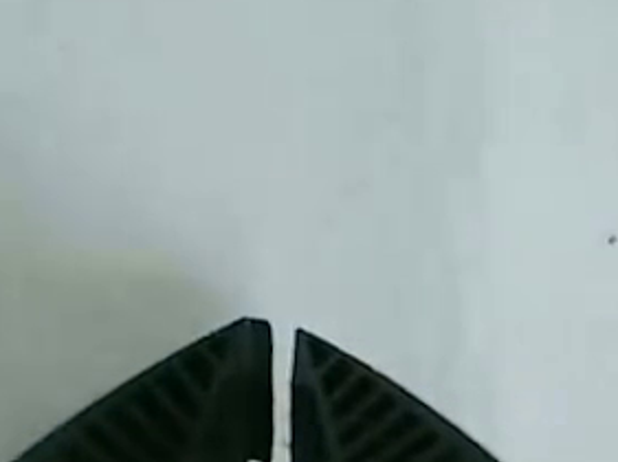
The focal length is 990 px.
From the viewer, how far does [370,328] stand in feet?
0.454

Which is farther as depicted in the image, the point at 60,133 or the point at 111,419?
the point at 60,133

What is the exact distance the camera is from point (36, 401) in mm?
133

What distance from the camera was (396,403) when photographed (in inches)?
4.46

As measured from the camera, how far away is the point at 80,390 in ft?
0.439

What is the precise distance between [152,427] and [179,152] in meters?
0.041

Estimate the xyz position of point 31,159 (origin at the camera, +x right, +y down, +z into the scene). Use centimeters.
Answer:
(-3.7, -1.0, 13.2)

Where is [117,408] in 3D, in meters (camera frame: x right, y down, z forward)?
(-0.021, 0.020, 0.111)

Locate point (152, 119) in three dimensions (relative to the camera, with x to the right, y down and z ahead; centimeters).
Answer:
(-2.1, -1.5, 13.4)

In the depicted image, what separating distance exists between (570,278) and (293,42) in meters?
0.052

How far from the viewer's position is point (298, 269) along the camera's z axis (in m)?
0.137

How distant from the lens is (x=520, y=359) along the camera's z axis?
0.141m

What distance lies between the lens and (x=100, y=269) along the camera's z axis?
0.134 meters

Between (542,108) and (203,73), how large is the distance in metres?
0.048

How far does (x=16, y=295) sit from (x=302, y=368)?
4.0 centimetres

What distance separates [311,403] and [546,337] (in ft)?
0.136

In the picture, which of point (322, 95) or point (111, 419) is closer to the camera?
point (111, 419)

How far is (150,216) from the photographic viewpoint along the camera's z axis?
0.134 m

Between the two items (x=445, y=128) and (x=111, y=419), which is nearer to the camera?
(x=111, y=419)

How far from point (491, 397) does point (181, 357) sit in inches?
1.84

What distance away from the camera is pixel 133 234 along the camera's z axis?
134 mm
